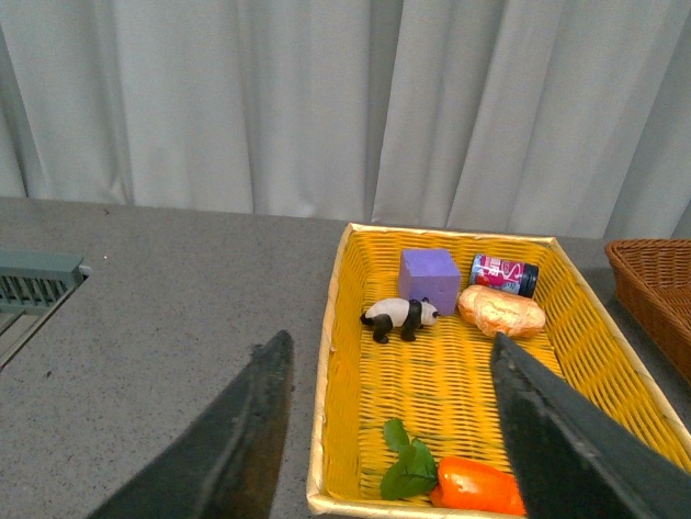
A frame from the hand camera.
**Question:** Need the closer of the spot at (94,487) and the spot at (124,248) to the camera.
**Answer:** The spot at (94,487).

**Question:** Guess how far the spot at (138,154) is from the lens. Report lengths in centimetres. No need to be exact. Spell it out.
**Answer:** Sixty-nine centimetres.

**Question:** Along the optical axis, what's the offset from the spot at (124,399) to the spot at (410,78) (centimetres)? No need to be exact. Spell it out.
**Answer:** Eighteen centimetres.

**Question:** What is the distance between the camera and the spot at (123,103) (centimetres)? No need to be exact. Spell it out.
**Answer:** Sixty-five centimetres.

